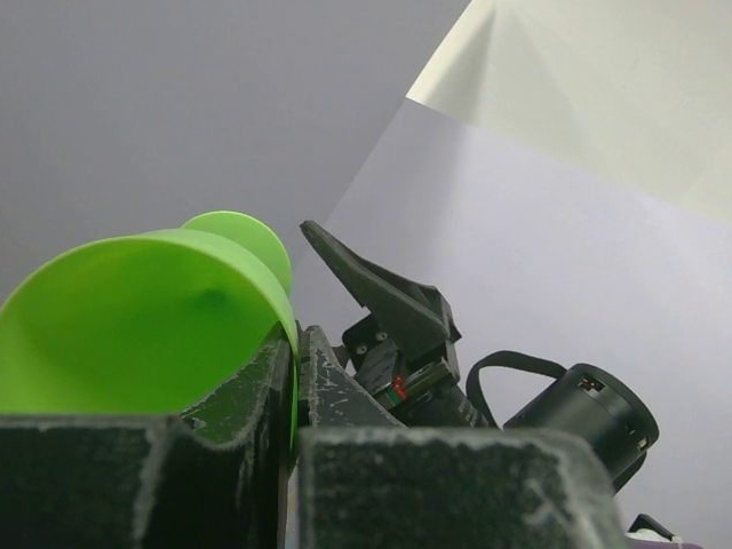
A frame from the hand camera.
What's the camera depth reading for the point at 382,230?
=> Roughly 101.5 centimeters from the viewpoint.
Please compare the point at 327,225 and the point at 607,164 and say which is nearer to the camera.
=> It's the point at 607,164.
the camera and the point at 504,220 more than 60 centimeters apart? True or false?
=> true
